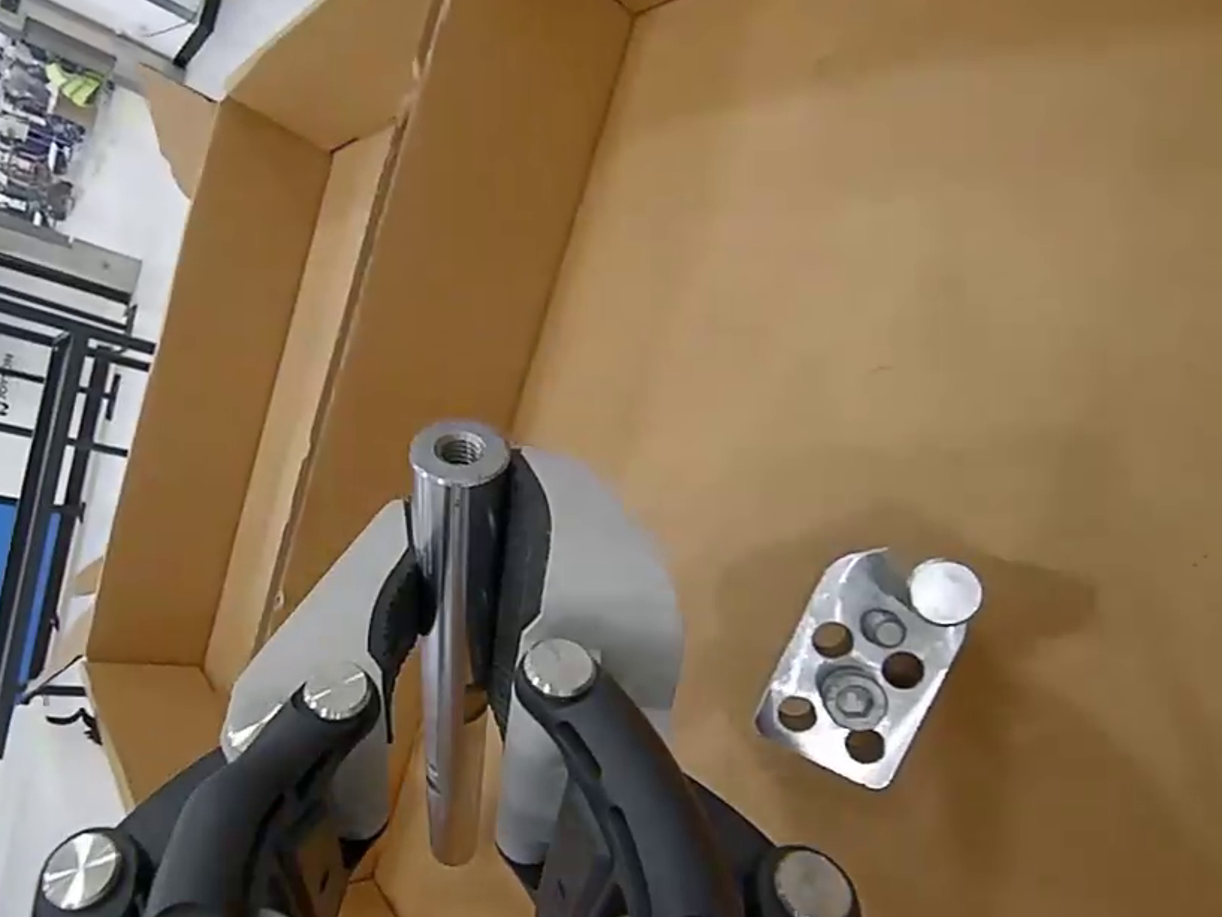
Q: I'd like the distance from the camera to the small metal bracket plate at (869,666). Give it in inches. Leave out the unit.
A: 5.1
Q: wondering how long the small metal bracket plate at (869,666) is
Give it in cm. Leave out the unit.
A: 4.2
